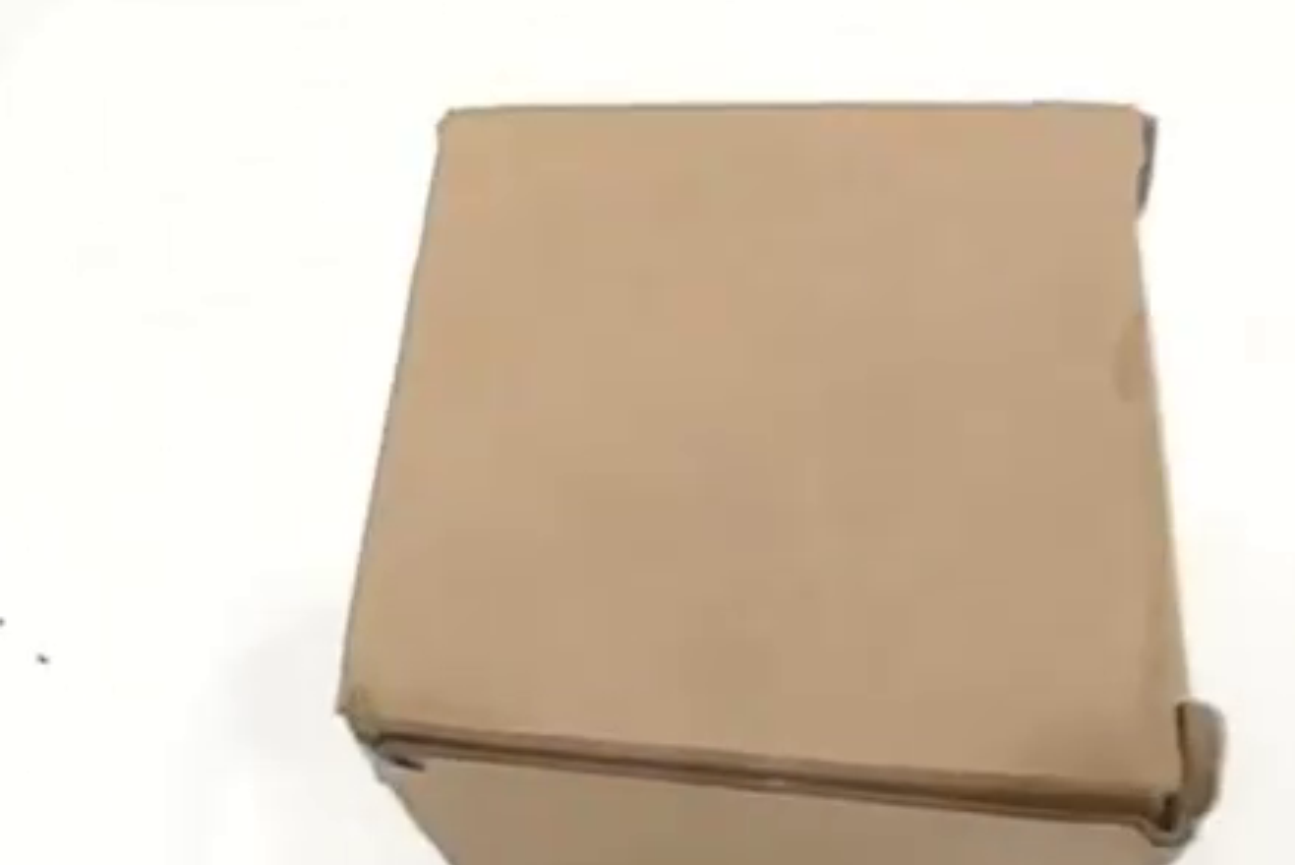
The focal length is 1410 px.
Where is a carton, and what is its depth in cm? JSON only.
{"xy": [780, 509], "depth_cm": 14.4}
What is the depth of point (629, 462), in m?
0.147
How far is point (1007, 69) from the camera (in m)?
0.263
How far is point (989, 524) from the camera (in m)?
0.140
